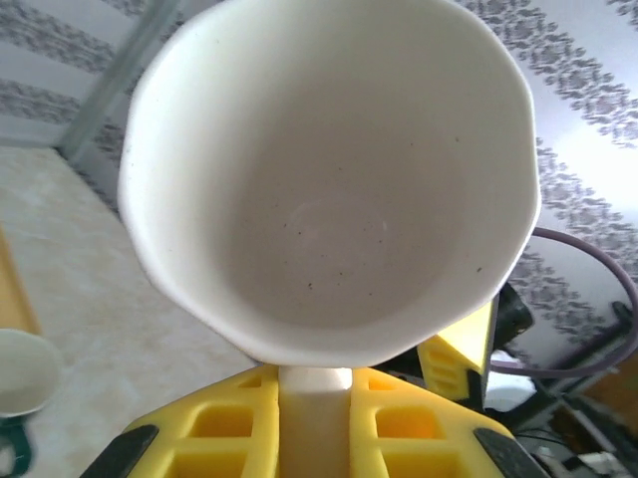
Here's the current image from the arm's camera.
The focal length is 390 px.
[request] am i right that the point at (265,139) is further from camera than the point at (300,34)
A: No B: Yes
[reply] B
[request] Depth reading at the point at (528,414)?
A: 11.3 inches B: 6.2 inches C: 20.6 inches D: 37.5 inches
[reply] C
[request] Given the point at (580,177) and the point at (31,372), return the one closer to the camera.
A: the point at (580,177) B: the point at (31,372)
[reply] B
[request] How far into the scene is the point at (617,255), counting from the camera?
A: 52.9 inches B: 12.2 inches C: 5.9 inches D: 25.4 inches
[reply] D
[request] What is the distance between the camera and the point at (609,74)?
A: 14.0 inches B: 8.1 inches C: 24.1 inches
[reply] C
